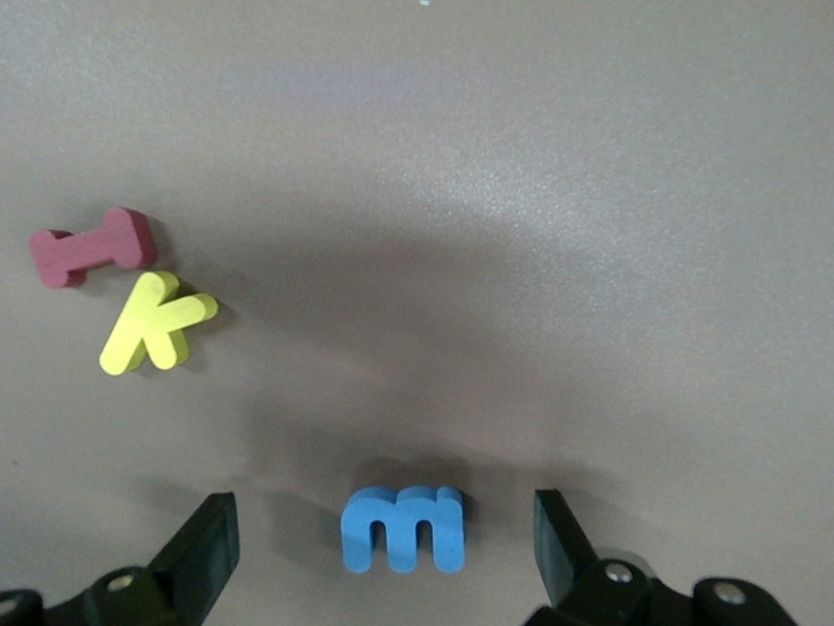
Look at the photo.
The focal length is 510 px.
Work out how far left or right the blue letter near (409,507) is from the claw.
8 mm right or so.
